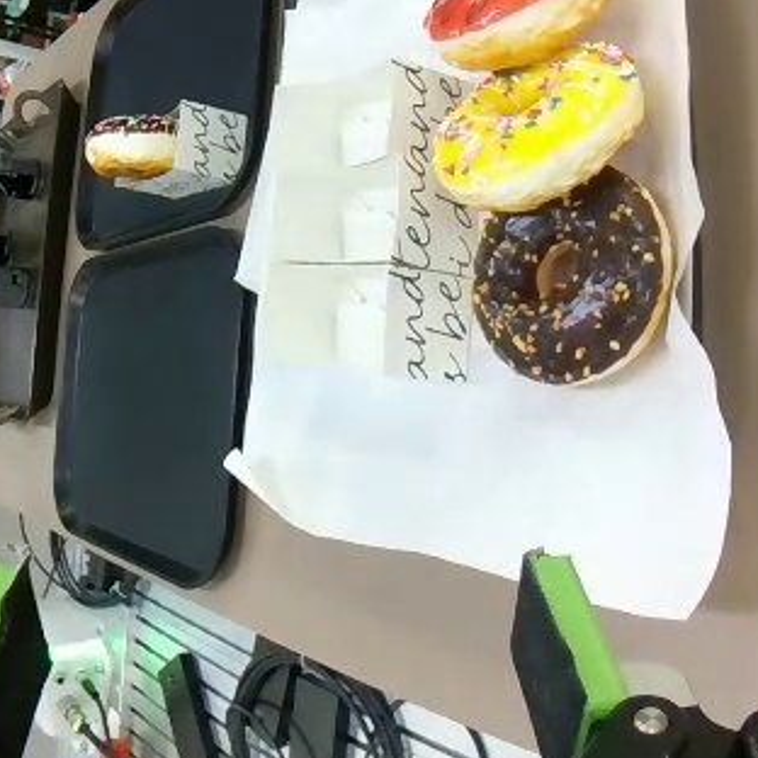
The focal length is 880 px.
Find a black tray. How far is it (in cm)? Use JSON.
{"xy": [149, 419], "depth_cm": 71.8}
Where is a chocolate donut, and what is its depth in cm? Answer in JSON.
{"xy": [572, 285], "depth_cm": 32.7}
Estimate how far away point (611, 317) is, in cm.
31.4
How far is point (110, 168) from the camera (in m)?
0.654
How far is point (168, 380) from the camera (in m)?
0.698
